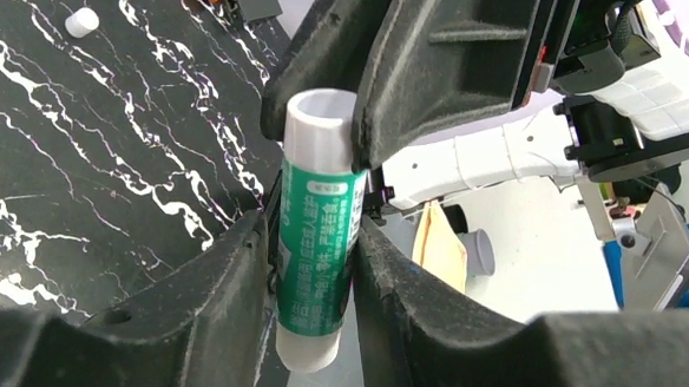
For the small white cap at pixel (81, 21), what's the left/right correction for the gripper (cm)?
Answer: Left 20.0 cm
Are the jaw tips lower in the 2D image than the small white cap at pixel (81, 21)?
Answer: Yes
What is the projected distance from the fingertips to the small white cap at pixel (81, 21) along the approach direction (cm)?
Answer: Approximately 29.0 cm
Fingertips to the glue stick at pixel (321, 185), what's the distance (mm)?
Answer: Approximately 38 mm
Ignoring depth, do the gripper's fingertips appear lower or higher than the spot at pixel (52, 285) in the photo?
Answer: Higher
